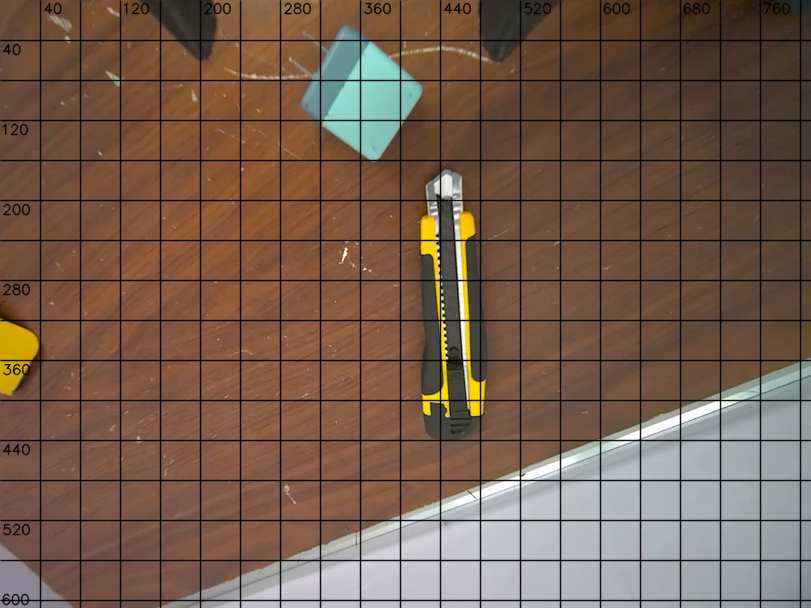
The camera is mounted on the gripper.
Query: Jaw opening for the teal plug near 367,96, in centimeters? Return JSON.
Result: {"value_cm": 4.5}
